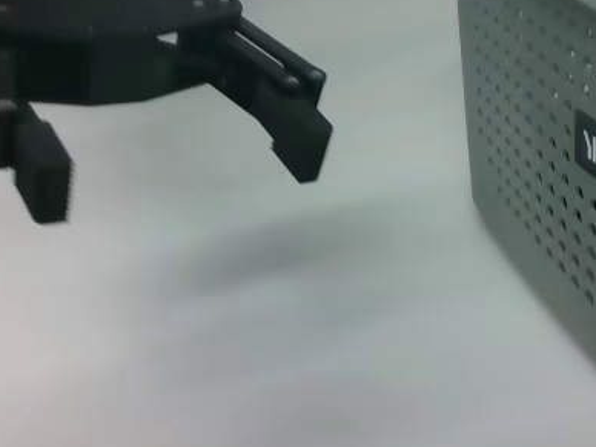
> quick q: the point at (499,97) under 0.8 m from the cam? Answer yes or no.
Yes.
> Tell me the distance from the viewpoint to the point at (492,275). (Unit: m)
~0.422 m.
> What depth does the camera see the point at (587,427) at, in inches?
~13.4 in.
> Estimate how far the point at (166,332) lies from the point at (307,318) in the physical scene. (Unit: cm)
~6.4 cm.
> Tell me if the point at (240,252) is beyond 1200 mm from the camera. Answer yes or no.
No.
